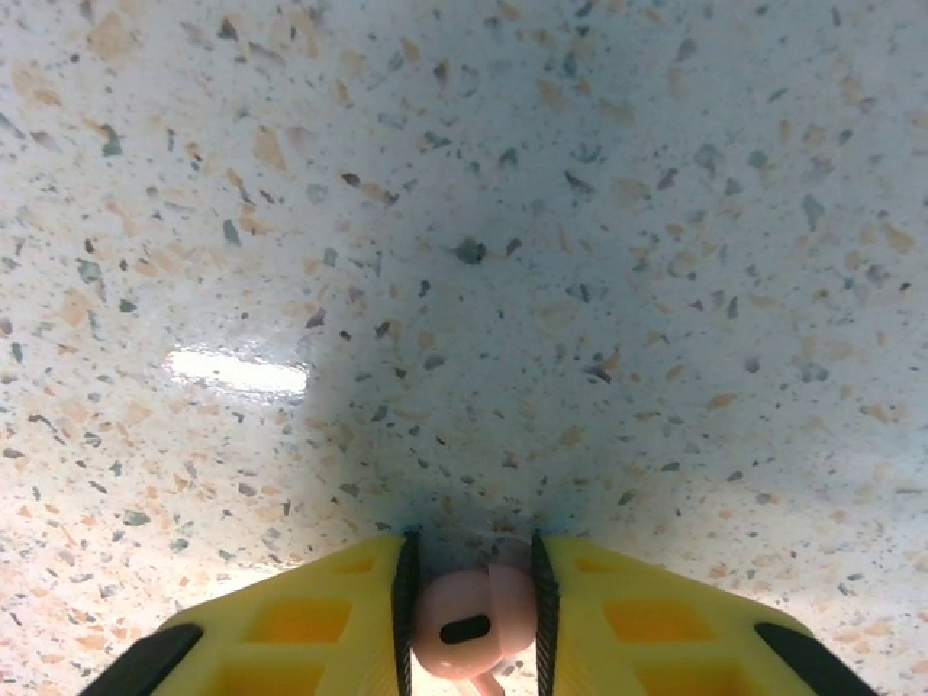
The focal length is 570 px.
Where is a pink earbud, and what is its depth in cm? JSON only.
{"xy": [464, 631], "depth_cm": 8.2}
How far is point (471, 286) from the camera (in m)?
0.07
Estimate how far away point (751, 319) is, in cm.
7.5
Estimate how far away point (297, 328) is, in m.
0.08
